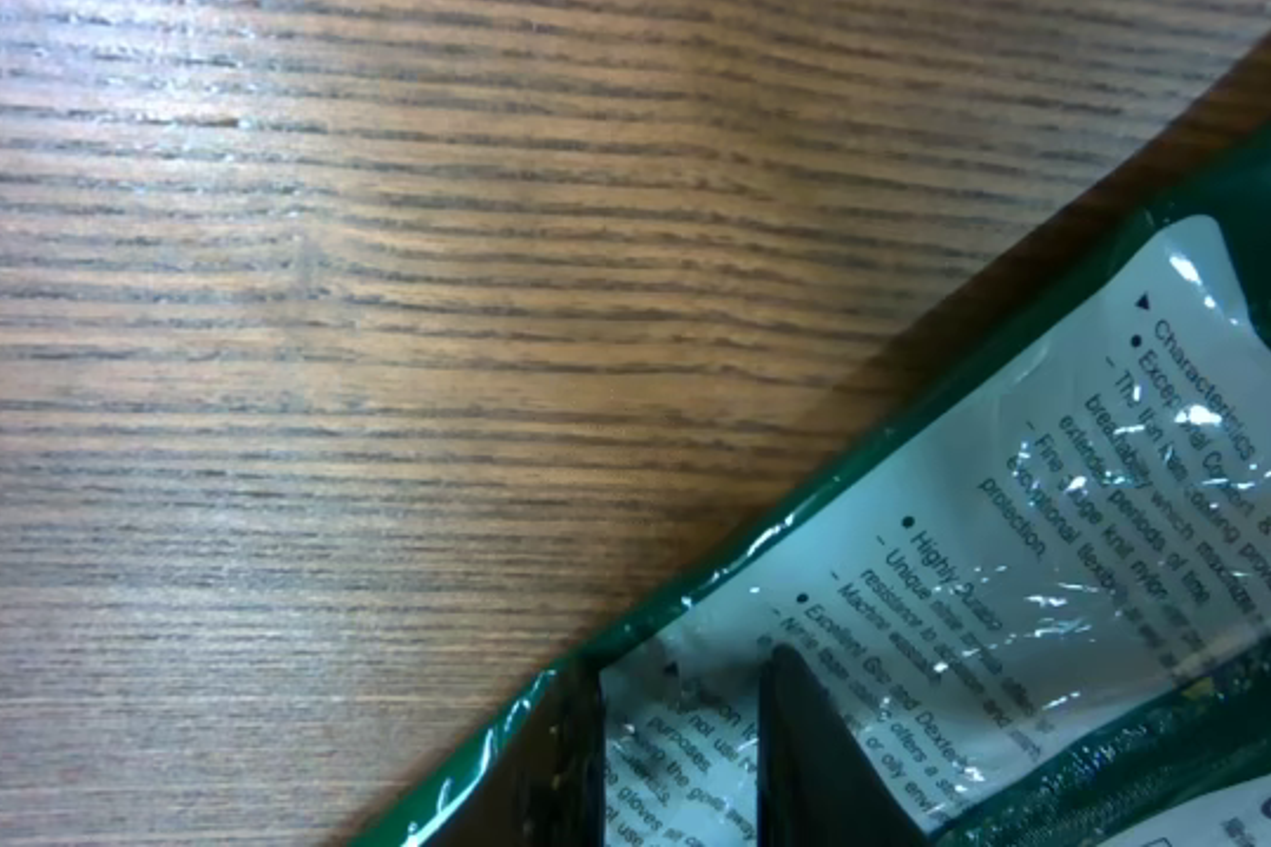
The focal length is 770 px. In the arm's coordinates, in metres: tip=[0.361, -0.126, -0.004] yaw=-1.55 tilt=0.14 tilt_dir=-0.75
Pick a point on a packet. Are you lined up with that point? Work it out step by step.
Packet: pixel (1149, 482)
Where the gripper would land: (676, 694)
Offset right in the image: about 0.053 m
Offset up in the image: about 0.029 m
Image right, in the arm's axes = (cos(yaw), sin(yaw)) = (cos(-1.55), sin(-1.55)) = (0.021, -1.000)
Image up, in the arm's axes = (-sin(yaw), cos(yaw)) = (1.000, 0.021)
Move = offset right * image right + offset up * image up = 0.053 * (0.021, -1.000) + 0.029 * (1.000, 0.021) = (0.030, -0.052) m
Target = tip + move = (0.361, -0.126) + (0.030, -0.052) = (0.391, -0.178) m
Length of the move = sqrt(0.030^2 + (-0.052)^2) = 0.060 m
Lined up (within 0.02 m)? 0.060 >= 0.02, so no
